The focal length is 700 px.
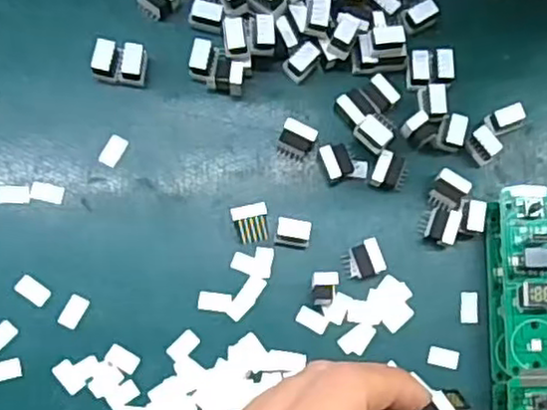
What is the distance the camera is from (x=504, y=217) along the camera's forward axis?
24.9 cm

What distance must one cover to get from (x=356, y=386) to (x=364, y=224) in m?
0.08

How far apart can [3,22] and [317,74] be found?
0.12 m

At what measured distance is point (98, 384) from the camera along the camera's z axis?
0.810 feet

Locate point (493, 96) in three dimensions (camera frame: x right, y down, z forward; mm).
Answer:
(88, -43, 274)

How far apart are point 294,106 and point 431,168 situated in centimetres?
5.8

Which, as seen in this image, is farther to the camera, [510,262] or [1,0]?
[1,0]

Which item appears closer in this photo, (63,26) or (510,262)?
(510,262)

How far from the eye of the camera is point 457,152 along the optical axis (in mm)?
267

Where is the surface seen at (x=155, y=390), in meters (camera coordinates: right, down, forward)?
(-0.041, 0.066, 0.248)

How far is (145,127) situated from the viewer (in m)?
0.27

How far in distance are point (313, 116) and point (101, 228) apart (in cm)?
8.9

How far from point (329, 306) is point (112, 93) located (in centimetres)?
11.3

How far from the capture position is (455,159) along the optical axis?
26.7cm

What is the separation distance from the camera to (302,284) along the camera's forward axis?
0.26m

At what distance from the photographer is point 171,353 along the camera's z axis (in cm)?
25.0

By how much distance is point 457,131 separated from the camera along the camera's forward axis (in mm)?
259

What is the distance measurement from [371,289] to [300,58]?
90 mm

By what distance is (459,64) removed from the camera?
0.28 metres

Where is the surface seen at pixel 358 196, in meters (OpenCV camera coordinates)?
(0.033, -0.003, 0.265)
